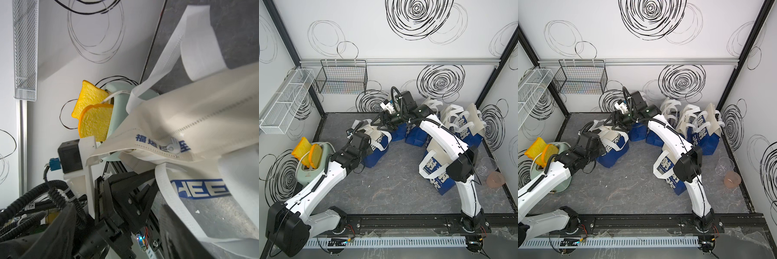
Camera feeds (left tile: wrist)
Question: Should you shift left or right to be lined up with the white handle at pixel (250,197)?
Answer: Right!

